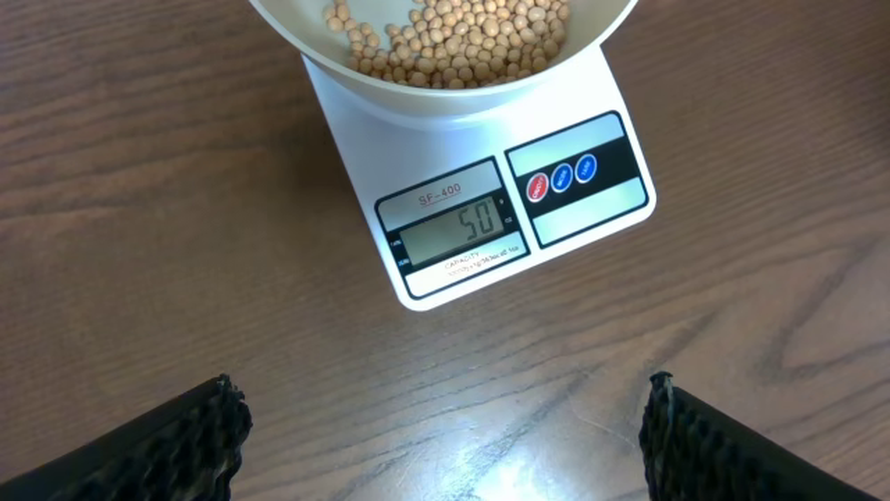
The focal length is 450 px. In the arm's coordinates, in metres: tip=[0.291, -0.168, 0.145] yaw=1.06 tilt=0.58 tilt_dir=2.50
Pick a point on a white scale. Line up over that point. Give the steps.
White scale: at (495, 188)
Going straight down, the gripper lands at: (422, 344)
Offset right in the image ≈ 0.037 m
Offset up in the image ≈ 0.084 m
Image right, in the arm's axes = (cos(yaw), sin(yaw)) = (cos(1.06), sin(1.06)) = (0.489, 0.872)
Image up, in the arm's axes = (-sin(yaw), cos(yaw)) = (-0.872, 0.489)
Move = offset right × image right + offset up × image up = 0.037 × (0.489, 0.872) + 0.084 × (-0.872, 0.489) = (-0.055, 0.073) m
Goal = tip + move = (0.291, -0.168) + (-0.055, 0.073) = (0.236, -0.095) m
Length of the move = √((-0.055)² + 0.073²) = 0.091 m
Lined up already (within 0.02 m)? 0.091 ≥ 0.02, so no
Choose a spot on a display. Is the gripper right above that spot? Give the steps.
Display: at (467, 224)
Going straight down, the gripper lands at: (422, 344)
Offset right in the image ≈ 0.022 m
Offset up in the image ≈ 0.064 m
Image right, in the arm's axes = (cos(yaw), sin(yaw)) = (cos(1.06), sin(1.06)) = (0.489, 0.872)
Image up, in the arm's axes = (-sin(yaw), cos(yaw)) = (-0.872, 0.489)
Move = offset right × image right + offset up × image up = 0.022 × (0.489, 0.872) + 0.064 × (-0.872, 0.489) = (-0.045, 0.050) m
Goal = tip + move = (0.291, -0.168) + (-0.045, 0.050) = (0.246, -0.118) m
Length of the move = √((-0.045)² + 0.050²) = 0.067 m
Lined up (within 0.02 m)? 0.067 ≥ 0.02, so no
